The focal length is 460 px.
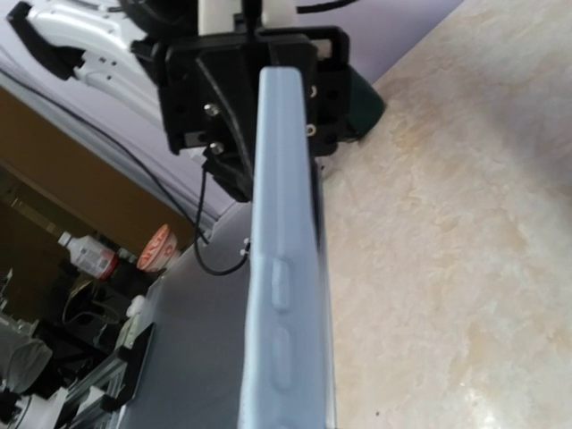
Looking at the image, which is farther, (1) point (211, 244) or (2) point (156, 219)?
(2) point (156, 219)

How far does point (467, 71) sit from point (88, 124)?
25.01 inches

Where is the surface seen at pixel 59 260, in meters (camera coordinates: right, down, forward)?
(-2.366, 0.488, 4.556)

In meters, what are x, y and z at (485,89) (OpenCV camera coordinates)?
(0.212, -0.130, 0.442)

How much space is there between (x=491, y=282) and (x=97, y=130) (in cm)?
71.5

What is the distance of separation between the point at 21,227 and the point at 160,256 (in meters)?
4.327

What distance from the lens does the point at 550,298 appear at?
0.842 feet

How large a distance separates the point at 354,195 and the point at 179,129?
32.9 centimetres

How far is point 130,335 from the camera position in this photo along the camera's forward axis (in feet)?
2.913

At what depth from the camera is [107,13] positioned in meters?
0.379

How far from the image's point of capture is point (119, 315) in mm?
3267

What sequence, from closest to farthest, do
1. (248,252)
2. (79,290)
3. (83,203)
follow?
(248,252), (83,203), (79,290)

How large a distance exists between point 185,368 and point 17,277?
14.623 ft

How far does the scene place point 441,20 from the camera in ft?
2.140

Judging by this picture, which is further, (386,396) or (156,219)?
(156,219)

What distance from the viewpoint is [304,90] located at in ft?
0.631

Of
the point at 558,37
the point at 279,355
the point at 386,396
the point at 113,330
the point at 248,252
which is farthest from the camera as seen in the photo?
the point at 113,330

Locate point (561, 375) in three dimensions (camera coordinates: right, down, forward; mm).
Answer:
(156, 90, 222)

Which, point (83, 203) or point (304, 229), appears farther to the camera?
point (83, 203)

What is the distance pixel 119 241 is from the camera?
1.719 metres

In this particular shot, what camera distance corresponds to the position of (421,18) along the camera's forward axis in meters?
0.649

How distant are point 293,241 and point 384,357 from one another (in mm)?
290

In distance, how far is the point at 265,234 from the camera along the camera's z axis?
0.084m
